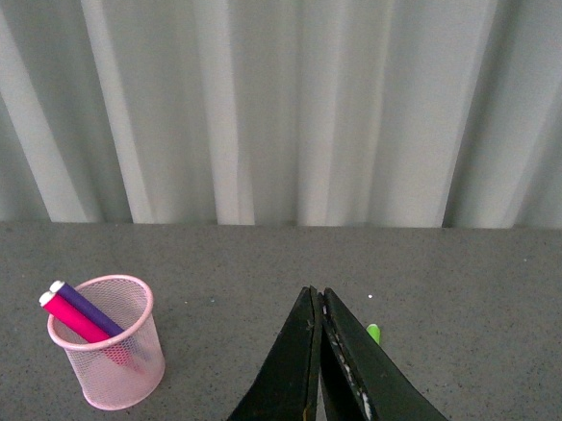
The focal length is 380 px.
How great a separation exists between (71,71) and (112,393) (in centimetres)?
45.4

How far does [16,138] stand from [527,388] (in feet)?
2.53

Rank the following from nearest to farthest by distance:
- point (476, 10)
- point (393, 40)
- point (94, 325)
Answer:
point (94, 325), point (476, 10), point (393, 40)

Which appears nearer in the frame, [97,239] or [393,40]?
[393,40]

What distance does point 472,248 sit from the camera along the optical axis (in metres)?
0.58

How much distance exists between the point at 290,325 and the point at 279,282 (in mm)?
443

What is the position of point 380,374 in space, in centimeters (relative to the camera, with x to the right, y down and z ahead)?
(1.8, 2.9, 6.8)

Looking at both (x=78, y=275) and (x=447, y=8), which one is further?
(x=78, y=275)

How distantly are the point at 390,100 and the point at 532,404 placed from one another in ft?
1.34

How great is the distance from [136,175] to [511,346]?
21.50 inches

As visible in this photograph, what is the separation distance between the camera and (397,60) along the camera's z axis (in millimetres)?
531

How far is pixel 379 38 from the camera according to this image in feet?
1.72

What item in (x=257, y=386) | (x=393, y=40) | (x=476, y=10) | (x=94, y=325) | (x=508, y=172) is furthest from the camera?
(x=508, y=172)

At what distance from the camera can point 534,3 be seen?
47.6cm

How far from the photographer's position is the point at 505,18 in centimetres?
49.8

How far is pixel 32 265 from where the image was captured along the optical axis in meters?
0.55

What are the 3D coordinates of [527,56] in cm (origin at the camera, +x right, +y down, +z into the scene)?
(32.2, -20.2, 50.1)

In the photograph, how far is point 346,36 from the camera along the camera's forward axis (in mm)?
491

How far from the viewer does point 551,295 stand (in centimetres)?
49.4

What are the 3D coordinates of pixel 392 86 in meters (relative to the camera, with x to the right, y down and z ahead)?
(0.160, -0.179, 0.554)

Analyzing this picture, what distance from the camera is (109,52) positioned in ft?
1.57

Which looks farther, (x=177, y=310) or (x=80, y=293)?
(x=177, y=310)

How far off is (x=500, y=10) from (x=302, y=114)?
283mm
